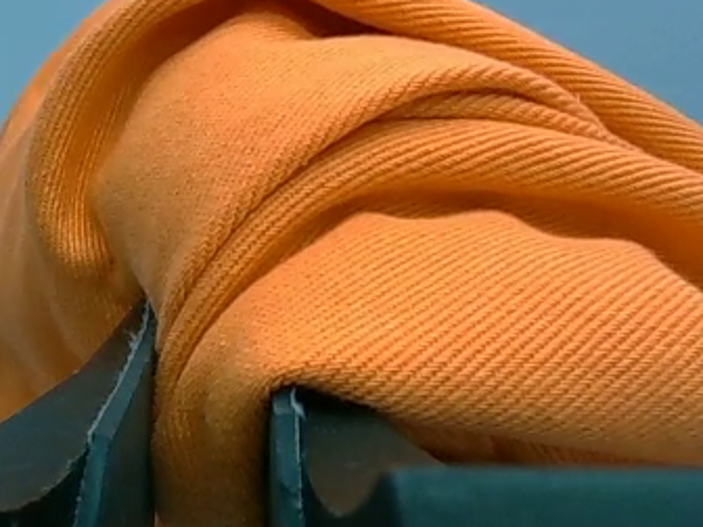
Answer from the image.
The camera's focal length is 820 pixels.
What depth would a depth sensor at the camera report for the point at 622,126? (in centimetres) No need to be exact. Digits only.
Answer:
13
Based on this photo, what's the distance between the point at 578,377 and the point at 641,406? (in centimetres) No need to be exact. Digits only.
Answer:
1
how far away is the point at 425,385 from the point at 622,126
(in centimetres) No need to be exact. Digits only.
Answer:
6
I want to know how far the point at 187,475 is from the point at 499,235. (in centimetres) No need to be exact. Digits only.
Answer:
5
How much distance separates the camera from the point at 425,385? (in centimetres) No need to be exact. Digits only.
Answer:
10
